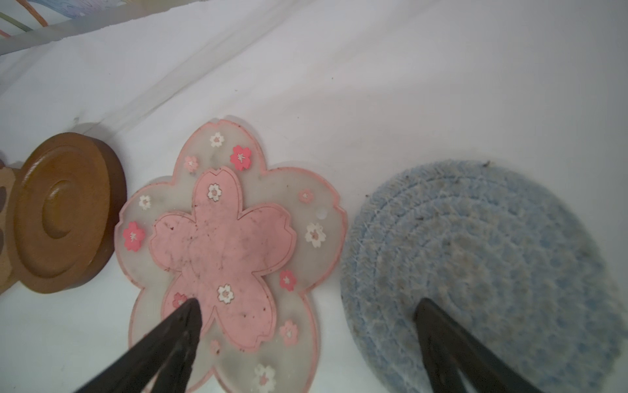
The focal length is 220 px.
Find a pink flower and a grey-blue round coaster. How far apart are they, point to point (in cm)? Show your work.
Pink flower: at (134, 235), depth: about 14.9 cm
Grey-blue round coaster: at (461, 235), depth: about 9.7 cm
Offset in the image plane: about 18.6 cm
Depth offset = 14.9 - 9.7 = 5.2 cm
Total distance = sqrt(offset in the image plane^2 + depth offset^2) = sqrt(18.6^2 + 5.2^2) = 19.3 cm
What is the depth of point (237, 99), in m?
0.145
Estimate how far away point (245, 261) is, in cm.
12.6
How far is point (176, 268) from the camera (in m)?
0.138
